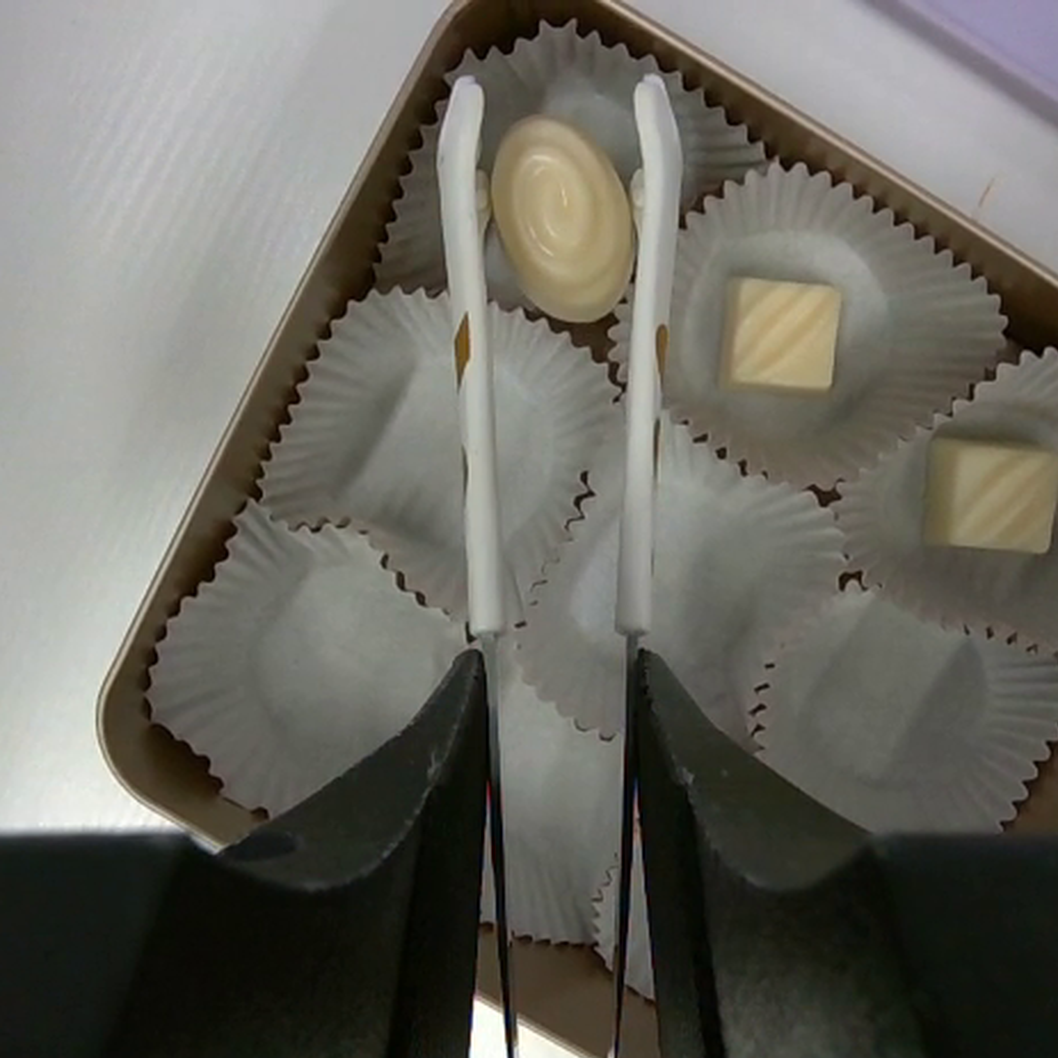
Q1. Okay, and how long is the pale cream oval chocolate (centimeters)?
A1. 3.6 cm

Q2. How wide is the pale cream oval chocolate where the fingers would close on it (centimeters)?
A2. 2.3 cm

Q3. Let me know the depth of the pale cream oval chocolate. Report lengths in centimeters.
A3. 15.4 cm

